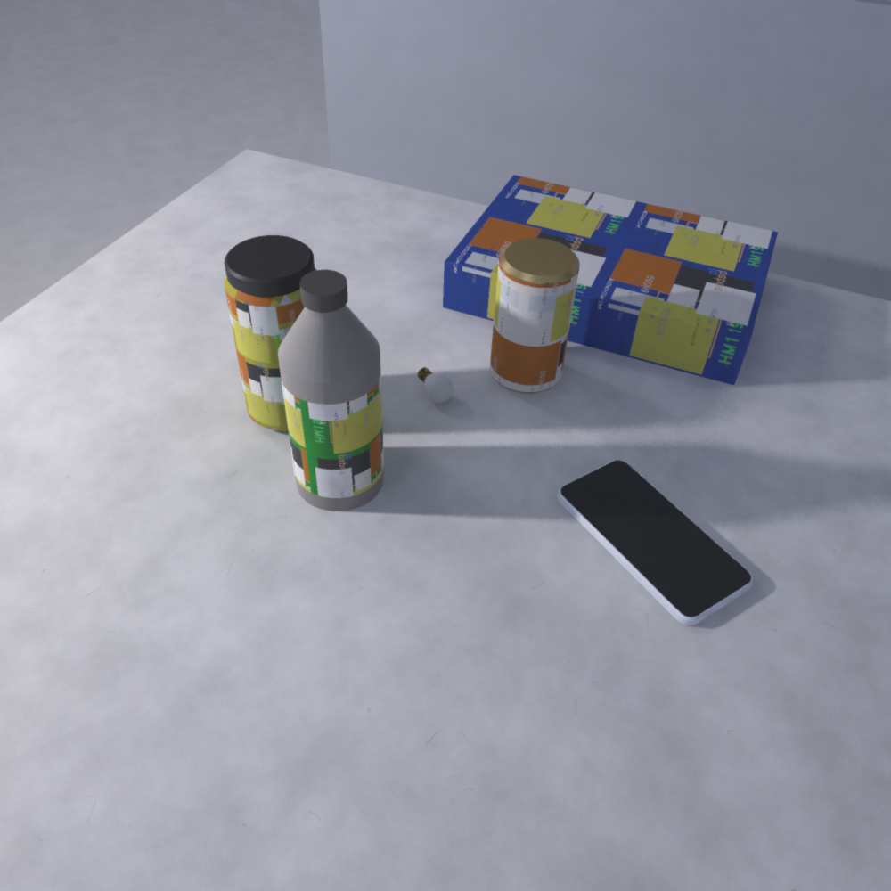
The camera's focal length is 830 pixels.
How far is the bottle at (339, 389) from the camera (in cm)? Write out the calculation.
True size ≈ 6.6 cm
Opposite edges: (283, 392), (380, 388)
Size in the image = √((380 − 283)² + (392 − 388)²) = 97 px
Depth = focal length × true size ÷ size in the image = 830 × 6.6 ÷ 97 = 56.5 cm
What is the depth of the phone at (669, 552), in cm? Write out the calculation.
True size ≈ 14.5 cm
Opposite edges: (589, 472), (722, 605)
Size in the image = √((722 − 589)² + (605 − 472)²) = 188 px
Depth = focal length × true size ÷ size in the image = 830 × 14.5 ÷ 188 = 64.0 cm
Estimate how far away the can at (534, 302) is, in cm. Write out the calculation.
True size ≈ 13.1 cm
Opposite edges: (525, 392), (542, 238)
Size in the image = √((542 − 525)² + (392 − 238)²) = 155 px
Depth = focal length × true size ÷ size in the image = 830 × 13.1 ÷ 155 = 70.1 cm
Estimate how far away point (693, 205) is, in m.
1.12
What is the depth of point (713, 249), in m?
0.82
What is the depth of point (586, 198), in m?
0.89
